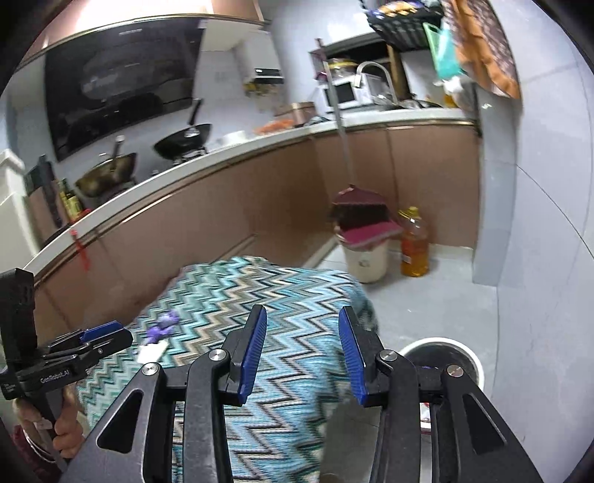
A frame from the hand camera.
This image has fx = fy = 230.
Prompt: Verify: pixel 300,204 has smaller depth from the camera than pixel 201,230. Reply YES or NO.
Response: NO

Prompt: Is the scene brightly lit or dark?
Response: Brightly lit

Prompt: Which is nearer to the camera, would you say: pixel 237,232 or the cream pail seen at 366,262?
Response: pixel 237,232

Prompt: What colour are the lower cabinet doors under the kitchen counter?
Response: The lower cabinet doors are brown.

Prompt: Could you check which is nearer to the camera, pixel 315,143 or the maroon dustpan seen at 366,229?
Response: the maroon dustpan seen at 366,229

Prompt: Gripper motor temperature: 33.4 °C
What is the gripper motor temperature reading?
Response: 33.4 °C

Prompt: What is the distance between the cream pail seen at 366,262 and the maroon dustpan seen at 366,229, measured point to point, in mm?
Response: 164 millimetres

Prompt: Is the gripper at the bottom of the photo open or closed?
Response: The gripper is open, with a gap between its two fingers.

